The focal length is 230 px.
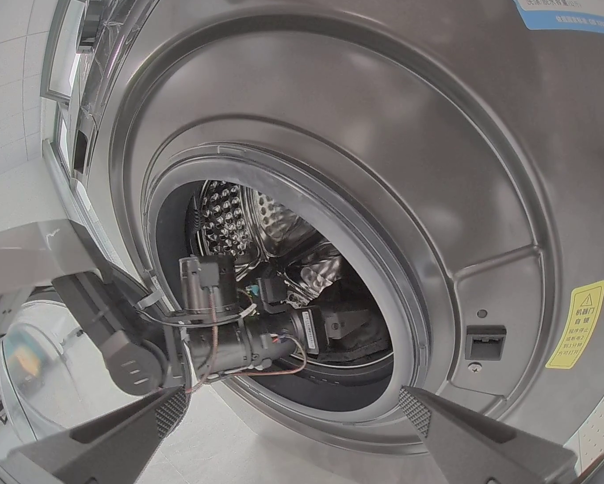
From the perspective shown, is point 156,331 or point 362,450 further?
point 362,450

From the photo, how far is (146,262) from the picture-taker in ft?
0.979

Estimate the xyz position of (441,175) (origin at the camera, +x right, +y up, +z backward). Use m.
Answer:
(0.056, 0.028, -0.084)

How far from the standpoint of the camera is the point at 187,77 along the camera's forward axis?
0.391ft

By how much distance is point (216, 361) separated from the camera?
190 mm

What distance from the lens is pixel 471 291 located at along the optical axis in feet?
0.317

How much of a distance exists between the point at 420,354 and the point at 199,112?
0.206m

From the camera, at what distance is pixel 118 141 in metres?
0.182

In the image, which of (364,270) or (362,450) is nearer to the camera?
(364,270)

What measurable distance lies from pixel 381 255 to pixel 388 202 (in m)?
0.026

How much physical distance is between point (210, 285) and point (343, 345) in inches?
8.09

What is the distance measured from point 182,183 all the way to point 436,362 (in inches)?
8.53

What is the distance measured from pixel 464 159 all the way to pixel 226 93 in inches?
4.78

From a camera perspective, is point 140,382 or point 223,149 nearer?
point 223,149

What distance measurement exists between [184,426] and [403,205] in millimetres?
927

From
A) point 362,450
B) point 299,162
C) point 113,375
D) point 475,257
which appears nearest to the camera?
point 475,257

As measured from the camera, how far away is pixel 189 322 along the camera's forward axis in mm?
192

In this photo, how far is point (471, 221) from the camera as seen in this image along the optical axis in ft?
0.279

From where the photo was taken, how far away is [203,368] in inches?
7.27

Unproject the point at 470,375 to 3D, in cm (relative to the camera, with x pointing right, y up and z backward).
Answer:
(10.9, -8.0, -11.1)

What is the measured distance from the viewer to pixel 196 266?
7.72 inches

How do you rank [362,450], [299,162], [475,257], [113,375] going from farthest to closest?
[362,450] → [113,375] → [299,162] → [475,257]

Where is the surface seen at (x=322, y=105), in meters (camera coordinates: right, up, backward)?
(0.009, 0.061, -0.096)
